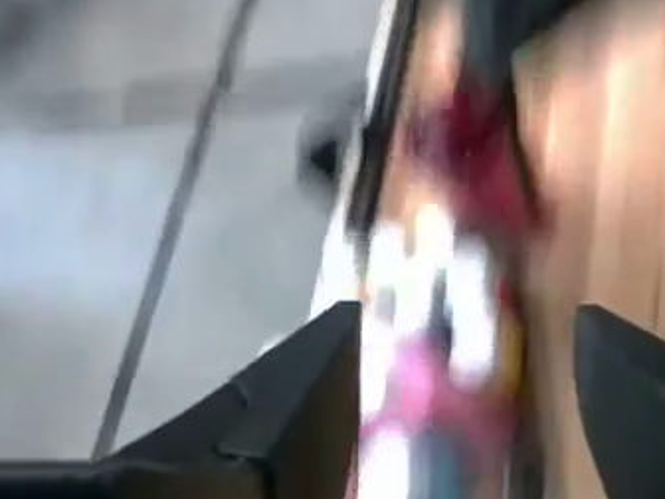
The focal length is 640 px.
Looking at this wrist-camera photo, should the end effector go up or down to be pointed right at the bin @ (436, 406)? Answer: Down
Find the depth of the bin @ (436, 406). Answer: 321 mm
